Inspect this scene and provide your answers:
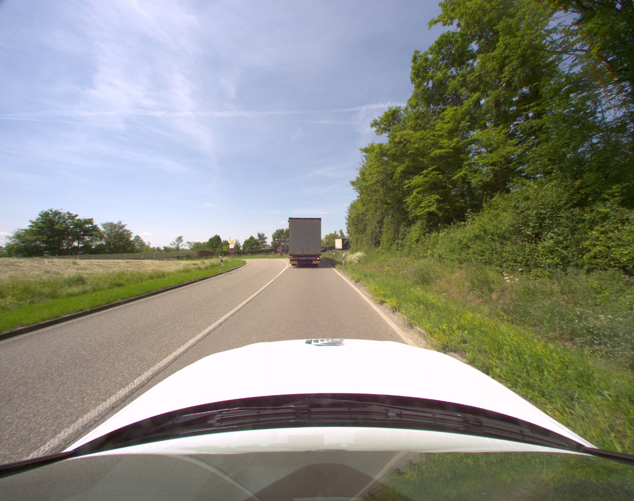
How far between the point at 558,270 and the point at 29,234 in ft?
224

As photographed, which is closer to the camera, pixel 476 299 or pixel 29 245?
pixel 476 299

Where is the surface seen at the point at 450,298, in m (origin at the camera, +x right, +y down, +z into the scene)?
(3.83, 1.44, 7.05)

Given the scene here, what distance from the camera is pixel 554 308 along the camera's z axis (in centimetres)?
390

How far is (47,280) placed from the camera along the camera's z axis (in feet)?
28.1

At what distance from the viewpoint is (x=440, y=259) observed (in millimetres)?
9832

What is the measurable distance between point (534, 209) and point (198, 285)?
1234cm

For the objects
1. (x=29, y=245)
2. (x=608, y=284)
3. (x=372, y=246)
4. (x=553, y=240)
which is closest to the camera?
(x=608, y=284)

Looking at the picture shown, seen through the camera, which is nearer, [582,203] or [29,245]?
[582,203]

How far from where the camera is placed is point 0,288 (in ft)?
22.6

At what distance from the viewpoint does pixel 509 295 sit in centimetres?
563

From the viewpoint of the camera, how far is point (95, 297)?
685cm

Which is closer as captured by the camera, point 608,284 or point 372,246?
point 608,284

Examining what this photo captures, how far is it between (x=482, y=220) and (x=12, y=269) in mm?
18497

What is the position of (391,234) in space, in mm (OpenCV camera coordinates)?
(5293, -1089, 17846)

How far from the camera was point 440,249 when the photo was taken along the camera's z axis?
1050 centimetres

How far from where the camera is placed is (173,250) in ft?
193

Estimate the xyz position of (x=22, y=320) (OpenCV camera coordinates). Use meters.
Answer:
(-6.29, 1.49, 5.00)

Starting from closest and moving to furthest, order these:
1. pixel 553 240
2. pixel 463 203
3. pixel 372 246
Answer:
1. pixel 553 240
2. pixel 463 203
3. pixel 372 246

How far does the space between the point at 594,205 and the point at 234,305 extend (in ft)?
30.5

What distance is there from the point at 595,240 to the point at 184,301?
407 inches

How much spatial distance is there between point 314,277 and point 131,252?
62884mm

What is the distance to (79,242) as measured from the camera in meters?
47.6
